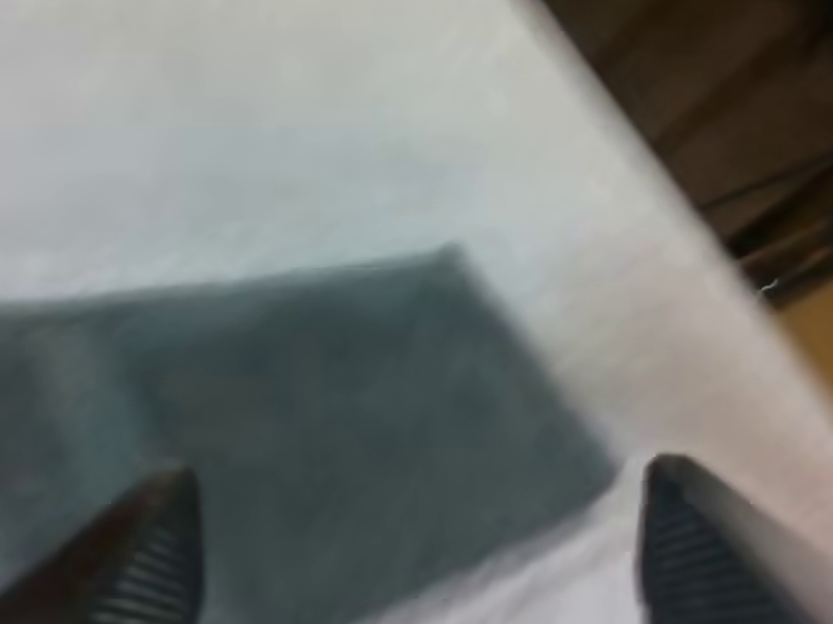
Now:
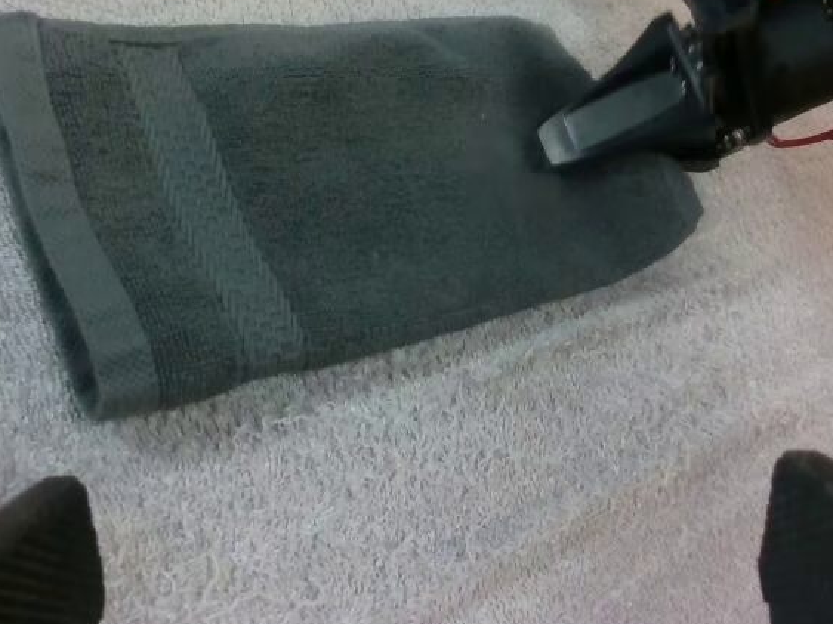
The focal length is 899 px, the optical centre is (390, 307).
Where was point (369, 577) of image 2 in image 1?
out of view
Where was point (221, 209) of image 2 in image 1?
hidden
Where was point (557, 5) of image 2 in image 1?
[487, 228]
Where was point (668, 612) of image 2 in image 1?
out of view
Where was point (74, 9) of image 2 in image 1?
[4, 286]
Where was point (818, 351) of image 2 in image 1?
hidden
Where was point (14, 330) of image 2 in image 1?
out of view
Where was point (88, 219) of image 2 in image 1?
[24, 533]
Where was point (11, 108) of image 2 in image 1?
out of view
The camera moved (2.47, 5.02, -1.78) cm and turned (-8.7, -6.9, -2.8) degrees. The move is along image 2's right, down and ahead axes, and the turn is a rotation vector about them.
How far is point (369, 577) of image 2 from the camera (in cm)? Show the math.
Match in image 1: out of view, so can't triangulate
Estimated depth ≈ 30.4 cm
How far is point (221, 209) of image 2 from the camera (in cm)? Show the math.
Match in image 1: hidden, so can't triangulate
Estimated depth ≈ 33.5 cm
